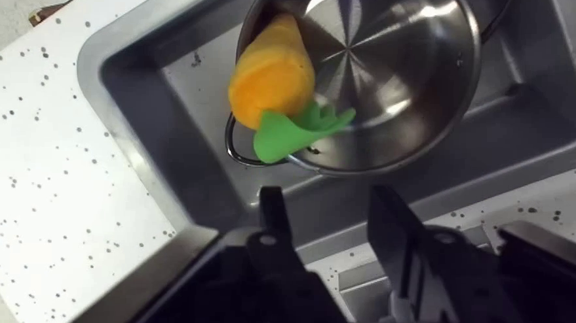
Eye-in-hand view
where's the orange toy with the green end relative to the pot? Partly in the pot, over its rim
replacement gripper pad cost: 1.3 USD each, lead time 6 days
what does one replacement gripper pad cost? 1.3 USD
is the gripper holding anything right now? No, the gripper looks open and empty.
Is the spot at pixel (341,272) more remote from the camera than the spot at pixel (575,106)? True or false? true
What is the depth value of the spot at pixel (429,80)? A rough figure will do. about 27 cm
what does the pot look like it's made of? It looks like shiny metal, probably stainless steel.
